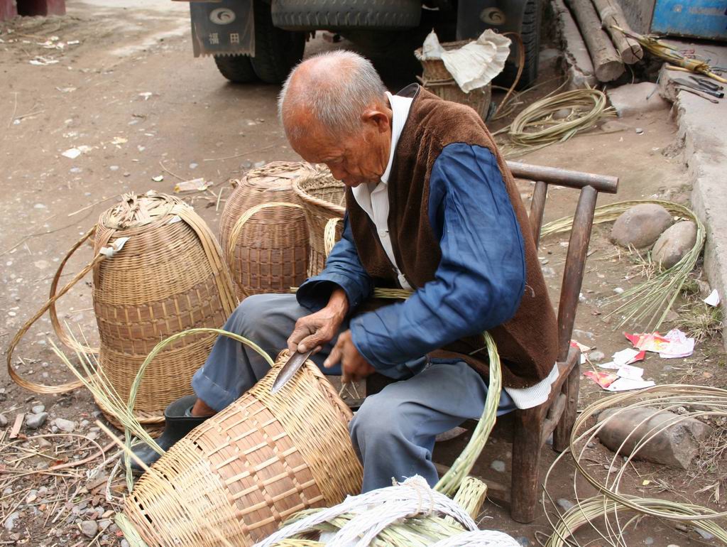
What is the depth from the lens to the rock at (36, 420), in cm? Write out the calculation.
Opposite edges: (25, 423), (47, 419)
Actual size parallel to the image plane ≈ 8.5 cm
Size in pixels = √((47 - 25)² + (423 - 419)²) = 22 px
Focal length ≈ 700 px
Distance from the camera = focal length · actual size / size in pixels = 700 · 8.5 / 22 = 270.5 cm
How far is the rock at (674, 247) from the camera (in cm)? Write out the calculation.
Opposite edges: (695, 222), (654, 263)
Actual size parallel to the image plane ≈ 25.6 cm
Size in pixels = √((695 - 654)² + (263 - 222)²) = 58 px
Distance from the camera = focal length · actual size / size in pixels = 700 · 25.6 / 58 = 309.0 cm
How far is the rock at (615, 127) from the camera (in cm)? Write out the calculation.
Opposite edges: (601, 130), (629, 125)
Actual size parallel to the image plane ≈ 18.7 cm
Size in pixels = √((629 - 601)² + (130 - 125)²) = 28 px
Distance from the camera = focal length · actual size / size in pixels = 700 · 18.7 / 28 = 467.5 cm
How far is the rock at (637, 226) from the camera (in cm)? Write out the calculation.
Opposite edges: (612, 225), (671, 225)
Actual size parallel to the image plane ≈ 27.7 cm
Size in pixels = 671 - 612 = 59 px
Distance from the camera = focal length · actual size / size in pixels = 700 · 27.7 / 59 = 328.6 cm
